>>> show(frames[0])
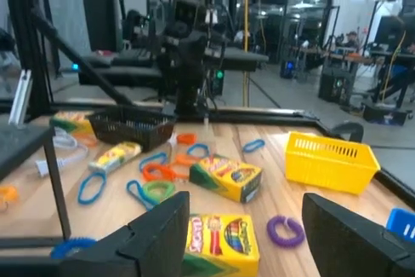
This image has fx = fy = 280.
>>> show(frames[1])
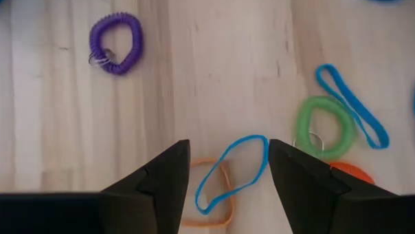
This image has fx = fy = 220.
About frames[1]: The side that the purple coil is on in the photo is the left.
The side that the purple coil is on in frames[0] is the right.
